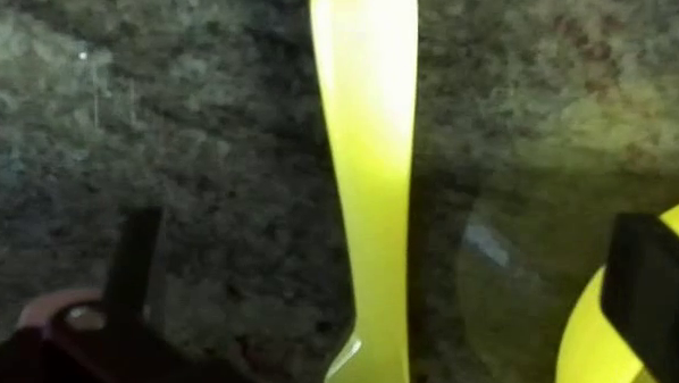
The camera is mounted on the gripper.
Which is nearer in depth, pixel (8, 352) or pixel (186, 15)?
A. pixel (8, 352) B. pixel (186, 15)
A
So is pixel (372, 175) further from the camera than 41 centimetres, would you say?
A. No B. Yes
A
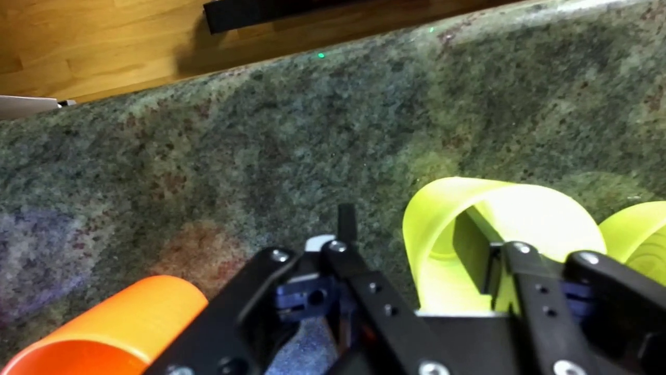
Which is nearer in depth, pixel (73, 195) or the cup @ (434, 218)?
A. pixel (73, 195) B. the cup @ (434, 218)
B
So is pixel (62, 103) further from the camera than 60 centimetres, would you say?
A. Yes B. No
A
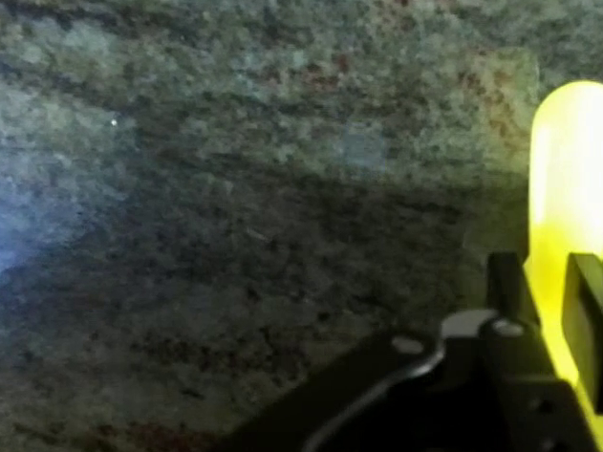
Which is nearer in depth, pixel (17, 371) or the spoon @ (581, 143)?
A. pixel (17, 371) B. the spoon @ (581, 143)
B
So is pixel (145, 90) further from the camera than 17 centimetres, would you say?
A. Yes B. No
A
